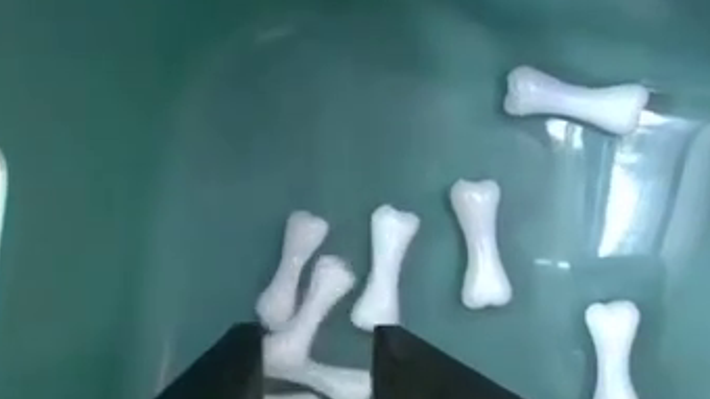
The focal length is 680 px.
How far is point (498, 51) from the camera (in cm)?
12.9
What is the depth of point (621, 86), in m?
0.126
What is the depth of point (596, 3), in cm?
11.0
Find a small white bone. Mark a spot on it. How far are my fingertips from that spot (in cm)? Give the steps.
Where the fingertips would meet: at (321, 354), depth ≈ 11.0 cm
Small white bone: at (305, 228), depth ≈ 13.9 cm
Forward = object depth - fingertip depth = 13.9 - 11.0 = 2.9 cm
Right of the fingertips ≈ 0.0 cm
Down from the fingertips ≈ -2.1 cm
Straight-line distance = √(forward² + right² + down²) = √(2.9² + 0.0² + (-2.1)²) = 3.6 cm
